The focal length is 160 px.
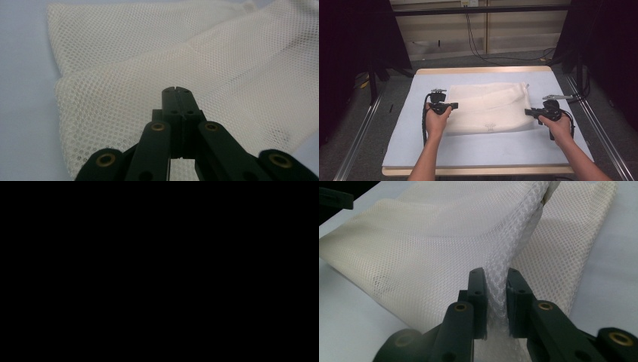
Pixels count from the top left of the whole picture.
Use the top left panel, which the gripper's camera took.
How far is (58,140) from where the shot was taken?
140 millimetres

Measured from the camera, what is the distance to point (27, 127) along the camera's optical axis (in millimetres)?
137

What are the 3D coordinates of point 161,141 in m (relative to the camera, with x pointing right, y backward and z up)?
(0.001, -0.063, -0.020)

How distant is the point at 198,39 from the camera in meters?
0.244

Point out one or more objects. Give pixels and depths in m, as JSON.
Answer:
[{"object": "bag", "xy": [113, 93], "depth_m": 0.163}]

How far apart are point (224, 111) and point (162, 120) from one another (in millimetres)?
143

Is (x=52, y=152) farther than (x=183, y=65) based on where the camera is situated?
No

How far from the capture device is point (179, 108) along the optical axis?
8.5cm

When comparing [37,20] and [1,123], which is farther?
[37,20]

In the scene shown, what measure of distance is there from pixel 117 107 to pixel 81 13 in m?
0.134

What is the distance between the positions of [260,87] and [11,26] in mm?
323

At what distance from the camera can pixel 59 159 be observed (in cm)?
13.4

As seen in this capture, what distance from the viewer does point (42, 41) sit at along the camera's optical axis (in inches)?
6.84

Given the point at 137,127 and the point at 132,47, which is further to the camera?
the point at 132,47

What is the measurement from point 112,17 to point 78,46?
0.212ft

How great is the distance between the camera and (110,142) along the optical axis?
0.117 m

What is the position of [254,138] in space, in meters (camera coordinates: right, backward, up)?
(0.116, -0.200, -0.060)

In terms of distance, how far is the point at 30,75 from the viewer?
15.5 centimetres
